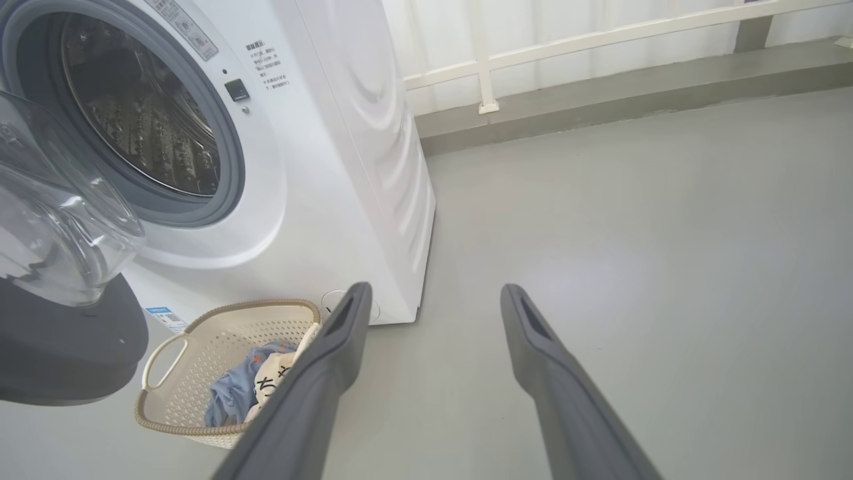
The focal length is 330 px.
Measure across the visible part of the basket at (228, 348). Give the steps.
Real size ≈ 24.8 cm
Edge pixels: (169, 433), (262, 300)
Size in the image = sqrt((262 - 169)^2 + (433 - 300)^2) = 162 px
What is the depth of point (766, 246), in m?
0.574
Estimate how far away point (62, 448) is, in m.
0.663
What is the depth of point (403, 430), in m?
0.513
